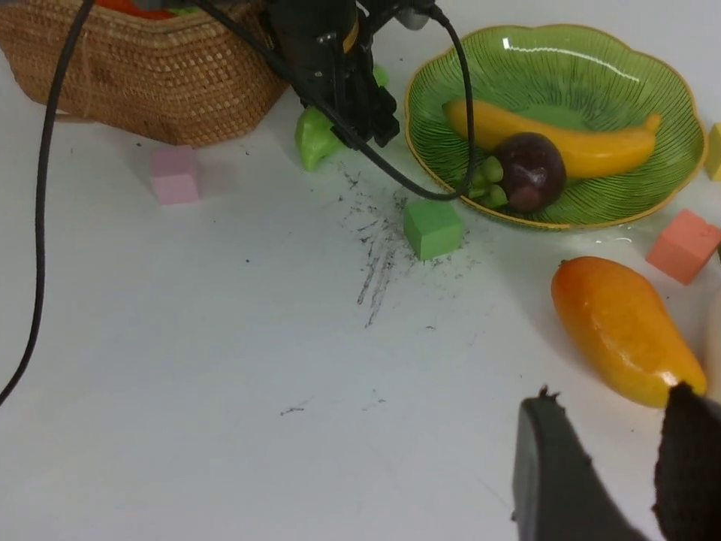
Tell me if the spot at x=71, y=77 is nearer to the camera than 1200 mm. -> Yes
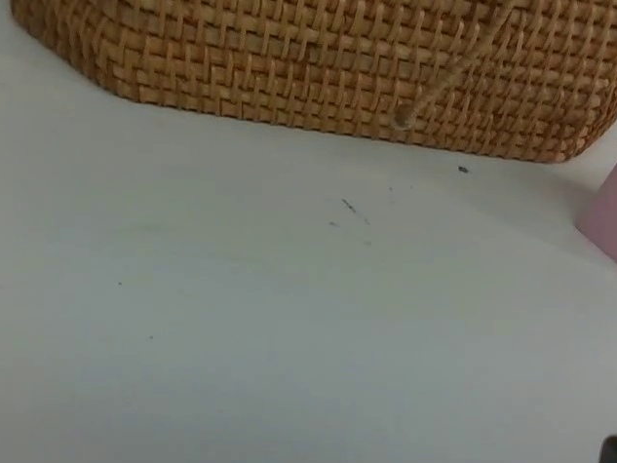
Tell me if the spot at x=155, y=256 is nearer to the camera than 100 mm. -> No
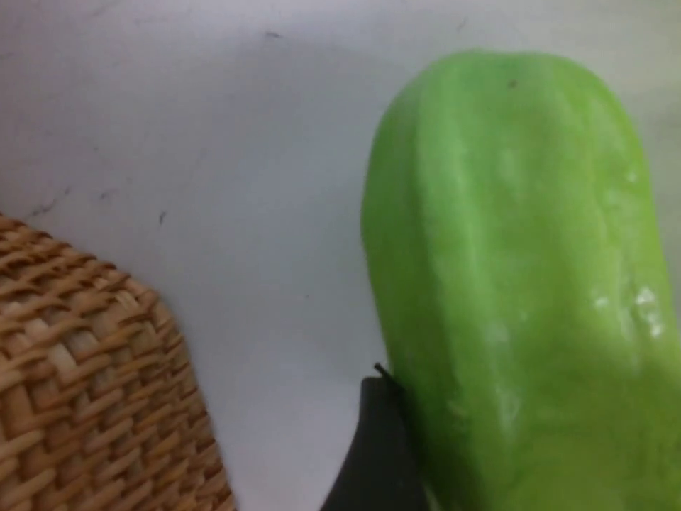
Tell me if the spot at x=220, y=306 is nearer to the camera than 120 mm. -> No
